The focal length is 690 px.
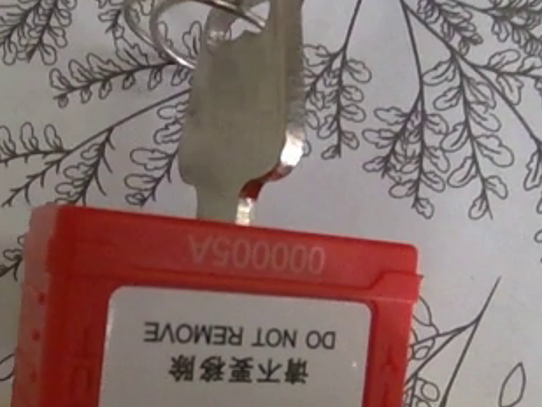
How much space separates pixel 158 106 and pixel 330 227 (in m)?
0.029

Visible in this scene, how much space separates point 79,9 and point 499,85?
0.060 m

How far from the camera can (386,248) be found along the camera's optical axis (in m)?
0.069

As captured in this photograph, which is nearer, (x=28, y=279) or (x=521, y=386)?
(x=28, y=279)

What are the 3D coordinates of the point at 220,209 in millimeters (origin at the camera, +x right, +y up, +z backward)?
(-6, -1, -77)

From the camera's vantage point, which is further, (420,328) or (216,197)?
(420,328)

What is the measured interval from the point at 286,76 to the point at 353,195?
0.028m

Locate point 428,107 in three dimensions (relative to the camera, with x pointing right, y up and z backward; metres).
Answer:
(0.021, 0.013, -0.099)

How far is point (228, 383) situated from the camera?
0.202ft

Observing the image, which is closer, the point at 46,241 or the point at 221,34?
the point at 46,241

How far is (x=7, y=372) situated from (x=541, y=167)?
3.15 inches

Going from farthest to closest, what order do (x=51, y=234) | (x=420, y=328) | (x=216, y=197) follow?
1. (x=420, y=328)
2. (x=216, y=197)
3. (x=51, y=234)

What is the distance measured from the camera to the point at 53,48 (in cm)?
9.5

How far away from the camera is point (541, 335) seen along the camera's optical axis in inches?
3.91

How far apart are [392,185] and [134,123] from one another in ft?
0.121

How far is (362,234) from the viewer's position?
3.85 inches

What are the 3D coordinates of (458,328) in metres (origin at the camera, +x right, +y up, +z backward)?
(0.026, -0.017, -0.098)

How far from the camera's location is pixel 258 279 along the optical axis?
0.208 feet

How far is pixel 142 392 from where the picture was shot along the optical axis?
5.8 cm

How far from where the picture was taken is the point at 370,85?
0.099 m

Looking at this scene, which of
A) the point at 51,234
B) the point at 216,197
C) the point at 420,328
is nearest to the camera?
the point at 51,234

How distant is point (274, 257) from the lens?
0.064m
